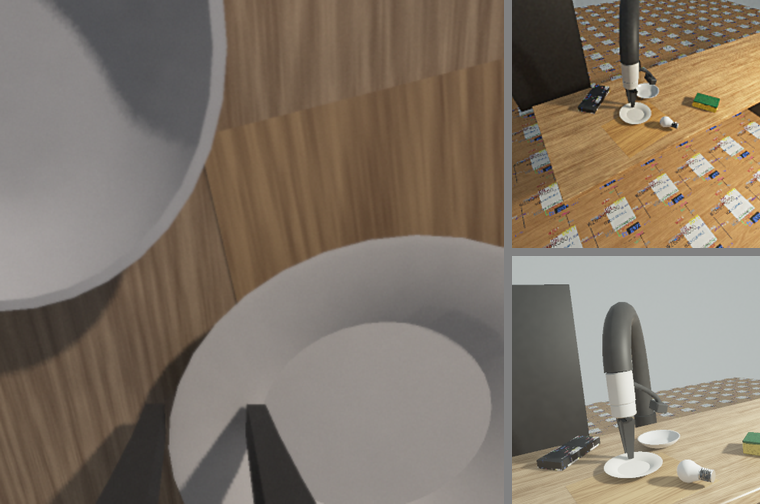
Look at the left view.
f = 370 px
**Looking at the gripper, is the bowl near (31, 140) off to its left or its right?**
The lateral correction needed for the bowl near (31, 140) is to the left.

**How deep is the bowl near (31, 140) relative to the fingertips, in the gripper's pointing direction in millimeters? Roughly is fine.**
Along the tool axis, the bowl near (31, 140) sits beyond the tool tip by 8 millimetres.

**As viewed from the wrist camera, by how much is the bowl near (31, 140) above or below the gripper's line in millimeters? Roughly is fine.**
On the wrist cam picture, the bowl near (31, 140) is away from where the fingers aim, vertically, by 89 millimetres up.

